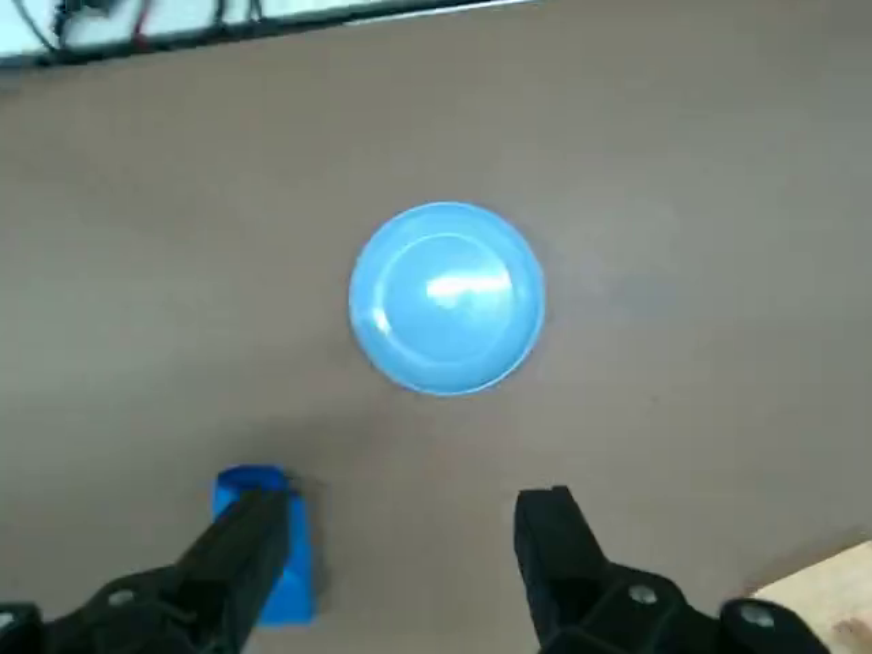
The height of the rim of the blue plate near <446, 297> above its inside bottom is 1.7 centimeters.
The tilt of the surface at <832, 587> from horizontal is 2 deg.
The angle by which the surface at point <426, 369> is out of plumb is 72 deg.
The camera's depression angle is 87 deg.
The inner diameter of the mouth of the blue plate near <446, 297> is 18.1 centimeters.
